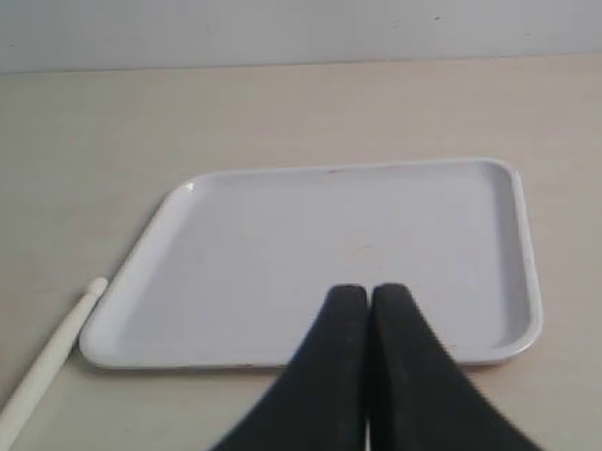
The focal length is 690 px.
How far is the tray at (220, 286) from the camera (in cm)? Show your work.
True size ~ 26.1 cm
Opposite edges: (121, 267), (532, 259)
Size in the image = sqrt((532 - 121)**2 + (267 - 259)**2) = 411 px
Depth = focal length * true size / size in the image = 690 * 26.1 / 411 = 43.8 cm
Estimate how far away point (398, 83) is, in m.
0.665
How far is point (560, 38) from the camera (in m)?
0.671
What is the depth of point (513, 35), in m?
0.679
